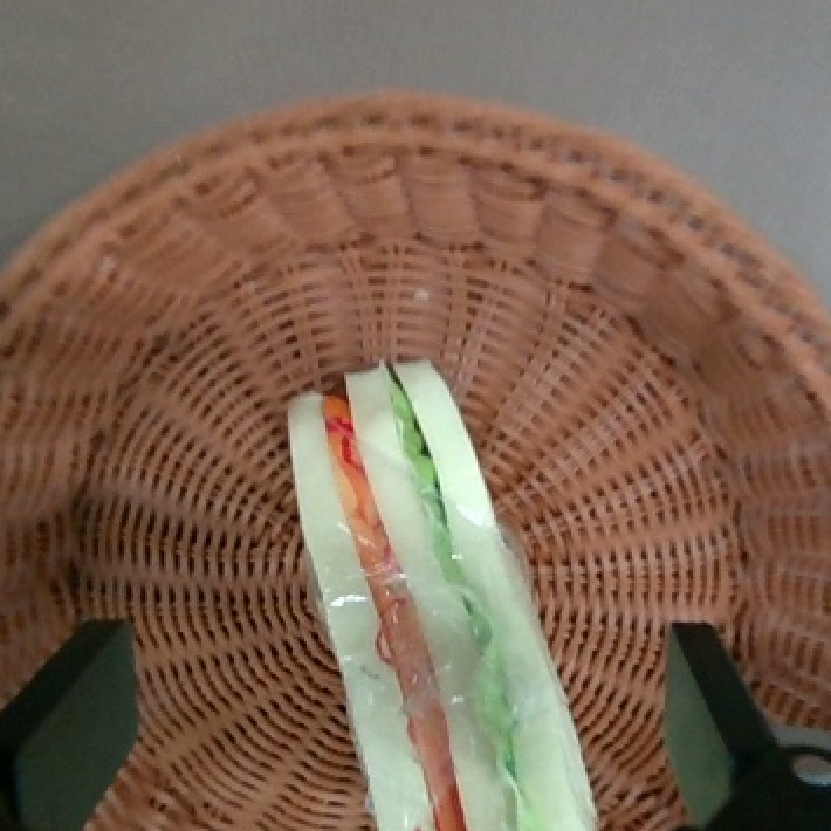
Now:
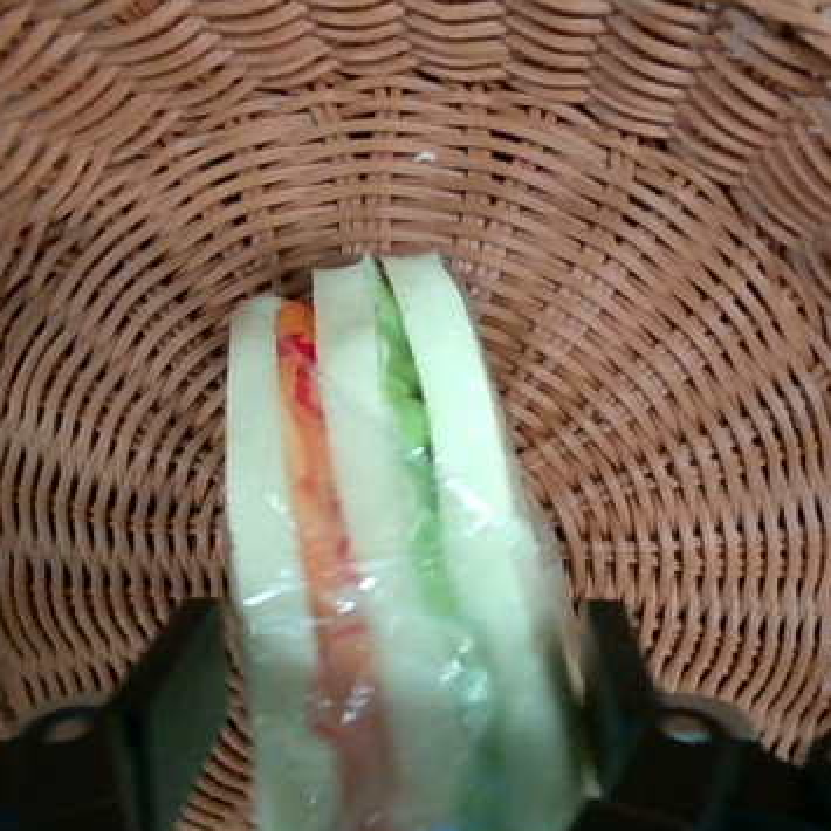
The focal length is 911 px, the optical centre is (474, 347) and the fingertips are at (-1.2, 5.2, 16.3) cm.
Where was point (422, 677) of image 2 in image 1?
[447, 625]
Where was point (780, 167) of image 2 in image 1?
[663, 307]
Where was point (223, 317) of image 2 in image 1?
[280, 406]
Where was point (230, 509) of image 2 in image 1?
[300, 536]
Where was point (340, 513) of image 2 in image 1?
[383, 529]
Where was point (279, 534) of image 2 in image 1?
[344, 545]
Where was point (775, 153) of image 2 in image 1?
[659, 298]
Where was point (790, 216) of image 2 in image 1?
[674, 337]
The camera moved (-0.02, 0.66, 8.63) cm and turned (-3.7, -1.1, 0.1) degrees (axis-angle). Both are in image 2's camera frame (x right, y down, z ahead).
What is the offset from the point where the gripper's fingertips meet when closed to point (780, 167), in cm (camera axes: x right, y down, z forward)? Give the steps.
Match in image 1: (663, 307)
Lens distortion: small
With the camera's turn undone = (663, 307) rotated by (3.7, 1.1, -0.1) degrees = (682, 247)
Parallax in x = 682 - 780 = -98 px
Pixels from centre = 682 - 474 = 208 px
Depth = (focal length * move right - pixels from centre * move ahead) / parallax = (911 * (-0.02) - 208 * 8.63) / (-98) = (-18.22 - 1795.04) / (-98) = -1813.26 / (-98) = 18.5 cm
Right of the camera = (x - centre x) * depth / focal length = (780 - 474) * 18.5 / 911 = 6.2 cm
Down from the camera = (y - centre y) * depth / focal length = (167 - 347) * 18.5 / 911 = -3.7 cm
Offset = (right, down, depth) - fingertips = (6.2, -3.7, 18.5) - (-1.2, 5.2, 16.3) = (7.4, -8.9, 2.2) cm
Is that point where the fingertips would close? no
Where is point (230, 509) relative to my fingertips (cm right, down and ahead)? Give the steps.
Match in image 1: (300, 536)
Lens distortion: small
With the camera's turn undone = (300, 536) rotated by (3.7, 1.1, -0.1) degrees = (320, 475)
Parallax in x = 320 - 230 = 90 px
Pixels from centre = 320 - 474 = -154 px
Depth = (focal length * move right - pixels from centre * move ahead) / parallax = (911 * (-0.02) - (-154) * 8.63) / 90 = (-18.22 - (-1329.02)) / 90 = 1310.8 / 90 = 14.6 cm
Right of the camera = (x - centre x) * depth / focal length = (230 - 474) * 14.6 / 911 = -3.9 cm
Down from the camera = (y - centre y) * depth / focal length = (509 - 347) * 14.6 / 911 = 2.6 cm
Offset = (right, down, depth) - fingertips = (-3.9, 2.6, 14.6) - (-1.2, 5.2, 16.3) = (-2.7, -2.6, -1.7) cm
Is that point where the fingertips would close? no
